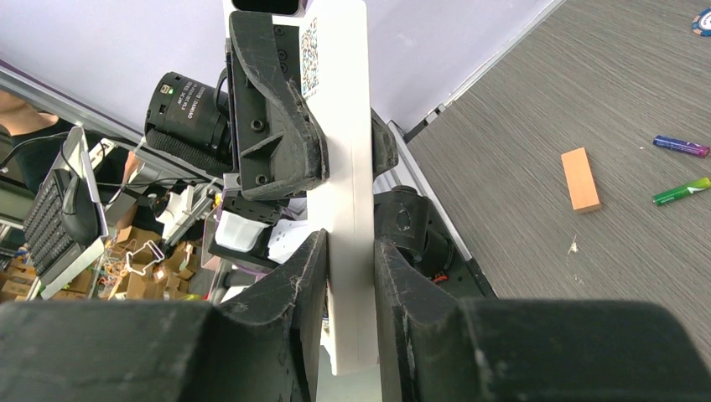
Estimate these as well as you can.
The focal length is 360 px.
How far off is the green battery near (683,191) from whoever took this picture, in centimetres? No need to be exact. around 34 cm
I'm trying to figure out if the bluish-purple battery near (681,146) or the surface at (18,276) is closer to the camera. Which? the bluish-purple battery near (681,146)
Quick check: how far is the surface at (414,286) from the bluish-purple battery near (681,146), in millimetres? around 407 mm
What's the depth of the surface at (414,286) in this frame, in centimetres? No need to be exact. around 9 cm
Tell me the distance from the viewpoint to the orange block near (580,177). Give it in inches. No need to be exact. around 16 in
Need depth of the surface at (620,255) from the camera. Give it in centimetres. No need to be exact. around 36 cm
